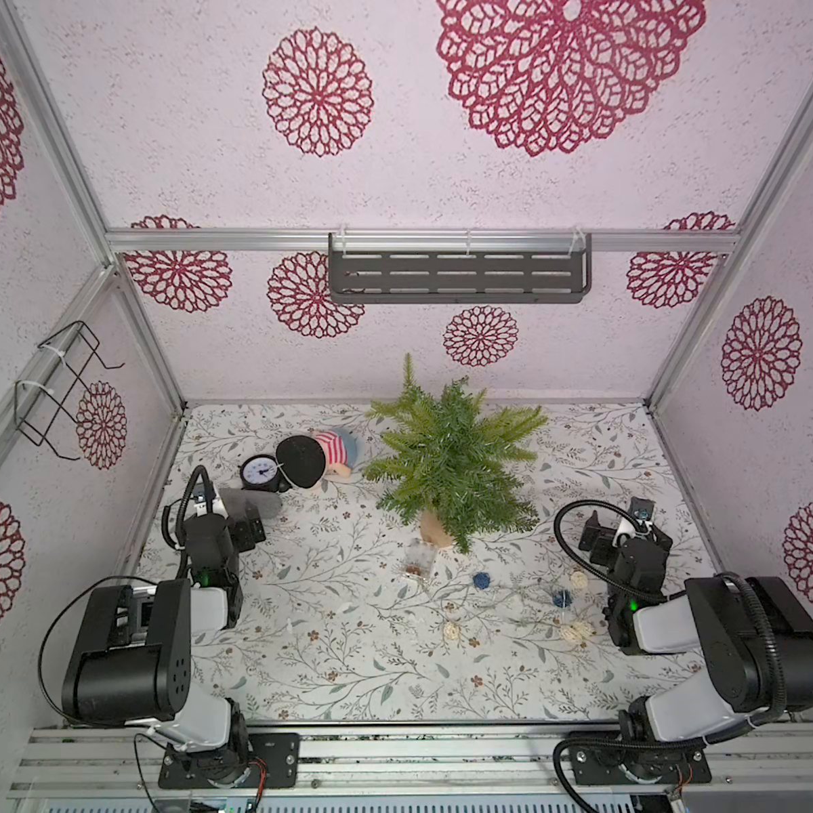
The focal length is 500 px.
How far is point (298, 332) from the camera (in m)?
1.129
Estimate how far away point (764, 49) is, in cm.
74.4
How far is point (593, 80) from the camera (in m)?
0.771
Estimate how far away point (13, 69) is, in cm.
72.6
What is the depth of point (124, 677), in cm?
45.1
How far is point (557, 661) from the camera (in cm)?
85.2
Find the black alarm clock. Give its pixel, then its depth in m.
(257, 471), 1.077 m
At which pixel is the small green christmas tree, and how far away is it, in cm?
(454, 460), 75.8 cm
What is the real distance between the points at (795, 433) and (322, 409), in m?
0.942
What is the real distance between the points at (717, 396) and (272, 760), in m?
1.060
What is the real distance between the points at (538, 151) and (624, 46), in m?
0.170
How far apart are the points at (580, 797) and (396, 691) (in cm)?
29.8
